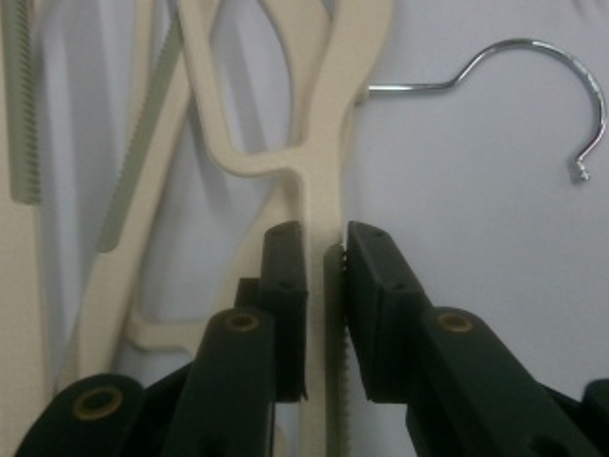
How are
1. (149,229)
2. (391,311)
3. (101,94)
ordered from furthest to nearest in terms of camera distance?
1. (101,94)
2. (149,229)
3. (391,311)

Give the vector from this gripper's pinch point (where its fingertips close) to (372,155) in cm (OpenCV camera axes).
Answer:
(1.7, -3.1, 1.5)

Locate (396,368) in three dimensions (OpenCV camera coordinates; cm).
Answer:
(1.7, 2.5, 7.5)

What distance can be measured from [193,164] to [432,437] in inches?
3.40

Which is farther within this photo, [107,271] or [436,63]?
[436,63]

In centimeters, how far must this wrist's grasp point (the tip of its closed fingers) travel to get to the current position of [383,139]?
4.5

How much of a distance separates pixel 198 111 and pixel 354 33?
0.049 meters

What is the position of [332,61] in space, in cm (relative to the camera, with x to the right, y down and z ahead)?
(0.7, -4.5, 11.2)

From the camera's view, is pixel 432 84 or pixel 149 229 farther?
pixel 432 84

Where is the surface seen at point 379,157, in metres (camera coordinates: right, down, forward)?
(0.023, -0.022, 0.128)

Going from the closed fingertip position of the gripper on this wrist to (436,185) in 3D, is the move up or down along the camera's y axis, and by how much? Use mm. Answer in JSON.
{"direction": "up", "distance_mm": 22}

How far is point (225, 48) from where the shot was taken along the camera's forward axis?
13.4cm

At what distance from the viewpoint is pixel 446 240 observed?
123 millimetres

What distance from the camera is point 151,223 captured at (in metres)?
0.110

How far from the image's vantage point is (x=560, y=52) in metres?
0.142

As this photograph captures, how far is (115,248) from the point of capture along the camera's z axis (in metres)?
0.094

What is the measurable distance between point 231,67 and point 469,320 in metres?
0.105

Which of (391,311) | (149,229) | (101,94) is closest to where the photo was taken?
(391,311)

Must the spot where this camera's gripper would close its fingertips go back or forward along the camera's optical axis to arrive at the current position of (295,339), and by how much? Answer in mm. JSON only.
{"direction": "back", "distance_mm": 38}

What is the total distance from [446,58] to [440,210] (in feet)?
0.175

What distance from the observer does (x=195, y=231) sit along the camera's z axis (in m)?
0.119

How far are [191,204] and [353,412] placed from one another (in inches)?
2.80

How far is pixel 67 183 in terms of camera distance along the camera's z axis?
12.0cm

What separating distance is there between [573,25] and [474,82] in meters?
0.043

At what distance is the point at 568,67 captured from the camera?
0.141 meters

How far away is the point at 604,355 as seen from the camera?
0.117m

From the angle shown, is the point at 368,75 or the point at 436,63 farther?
the point at 436,63
